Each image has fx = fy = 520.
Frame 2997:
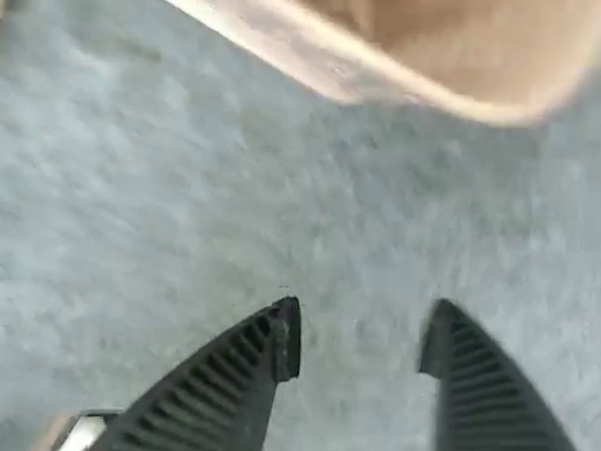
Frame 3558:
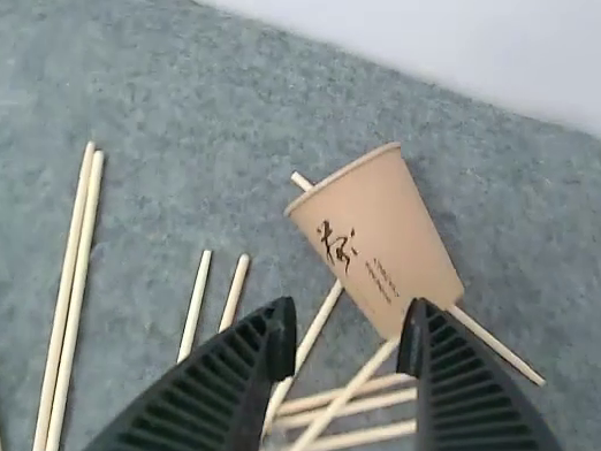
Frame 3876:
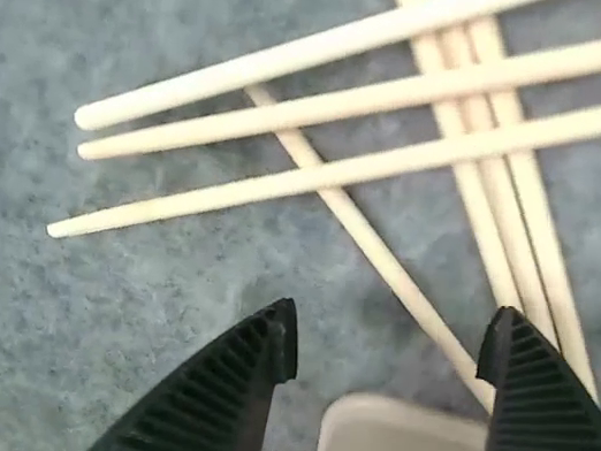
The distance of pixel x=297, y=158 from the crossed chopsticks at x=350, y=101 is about 2.1 cm.
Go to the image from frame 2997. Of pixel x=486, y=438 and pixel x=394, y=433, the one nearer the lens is pixel x=486, y=438.
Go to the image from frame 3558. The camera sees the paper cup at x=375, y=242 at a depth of 25.6 cm.
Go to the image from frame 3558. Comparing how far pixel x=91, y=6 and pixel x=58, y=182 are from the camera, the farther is pixel x=91, y=6.
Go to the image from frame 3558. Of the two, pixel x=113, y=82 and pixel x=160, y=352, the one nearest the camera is pixel x=160, y=352.
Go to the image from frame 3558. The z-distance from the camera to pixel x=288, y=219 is 32.5 cm.
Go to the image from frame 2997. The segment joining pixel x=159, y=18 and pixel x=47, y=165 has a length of 7.9 cm.
